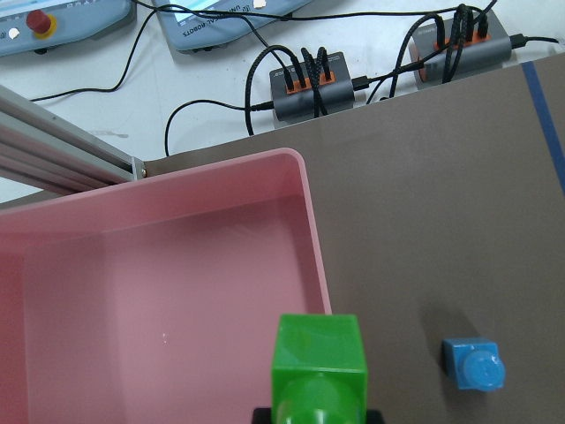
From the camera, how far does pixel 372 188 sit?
37.0 centimetres

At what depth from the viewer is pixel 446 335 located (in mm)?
338

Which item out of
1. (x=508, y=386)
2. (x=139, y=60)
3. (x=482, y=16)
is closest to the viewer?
(x=508, y=386)

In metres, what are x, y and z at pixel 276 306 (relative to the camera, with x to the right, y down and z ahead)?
(-0.006, 0.086, 0.366)

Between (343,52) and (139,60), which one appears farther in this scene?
(139,60)

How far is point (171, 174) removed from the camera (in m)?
0.295

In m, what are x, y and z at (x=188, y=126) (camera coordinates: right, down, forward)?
(-0.125, -0.110, 0.536)

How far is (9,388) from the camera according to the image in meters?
0.376

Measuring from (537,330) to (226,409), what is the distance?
26.7cm

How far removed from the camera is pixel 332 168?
380 mm

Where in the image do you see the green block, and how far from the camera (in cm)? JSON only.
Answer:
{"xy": [317, 367], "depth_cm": 13.0}

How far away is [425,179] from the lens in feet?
1.192

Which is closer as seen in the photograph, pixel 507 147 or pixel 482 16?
pixel 507 147

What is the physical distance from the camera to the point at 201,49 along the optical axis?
550 millimetres

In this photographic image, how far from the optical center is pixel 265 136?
0.398 meters

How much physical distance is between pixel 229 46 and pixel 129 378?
0.417 meters

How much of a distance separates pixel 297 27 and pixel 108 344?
1.421ft

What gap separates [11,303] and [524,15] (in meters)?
0.641
